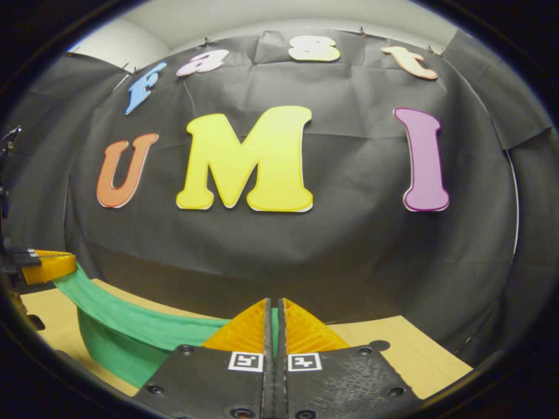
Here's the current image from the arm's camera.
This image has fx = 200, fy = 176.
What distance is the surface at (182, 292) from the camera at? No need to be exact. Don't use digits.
Four hundred fifty-three millimetres.
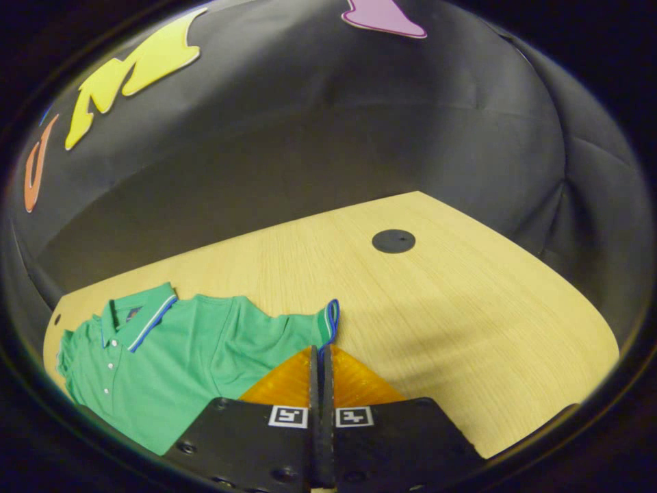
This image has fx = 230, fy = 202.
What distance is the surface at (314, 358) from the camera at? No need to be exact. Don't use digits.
One hundred seventeen millimetres.
